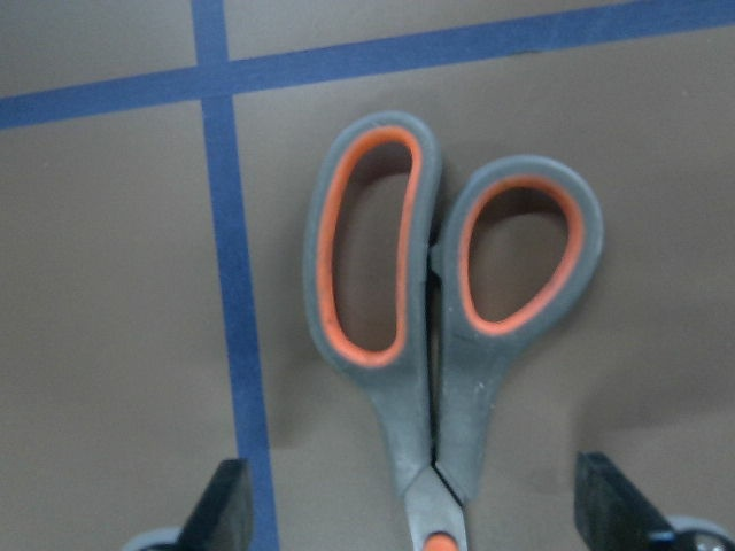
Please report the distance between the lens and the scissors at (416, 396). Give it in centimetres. 14.4 centimetres.
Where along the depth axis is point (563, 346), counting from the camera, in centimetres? Approximately 14.9 centimetres.
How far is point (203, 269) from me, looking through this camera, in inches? That's 6.4 inches.
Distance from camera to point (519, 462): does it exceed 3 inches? Yes
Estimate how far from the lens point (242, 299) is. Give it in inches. Approximately 6.3 inches.
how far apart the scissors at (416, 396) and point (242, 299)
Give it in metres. 0.059 metres or so.
